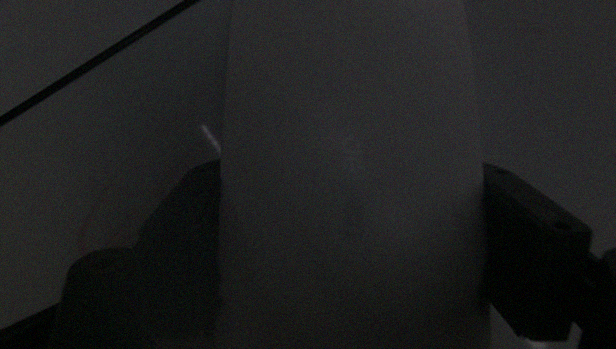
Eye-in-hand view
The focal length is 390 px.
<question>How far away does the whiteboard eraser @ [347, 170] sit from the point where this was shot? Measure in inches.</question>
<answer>3.4 inches.</answer>
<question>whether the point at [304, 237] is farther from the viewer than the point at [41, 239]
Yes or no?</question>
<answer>No.</answer>
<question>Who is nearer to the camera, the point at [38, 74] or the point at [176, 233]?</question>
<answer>The point at [176, 233].</answer>
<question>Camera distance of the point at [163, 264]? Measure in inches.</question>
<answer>2.7 inches.</answer>
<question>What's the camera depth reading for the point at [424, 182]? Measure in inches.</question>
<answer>3.4 inches.</answer>
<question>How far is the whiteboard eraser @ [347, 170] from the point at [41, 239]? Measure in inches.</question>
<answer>3.9 inches.</answer>
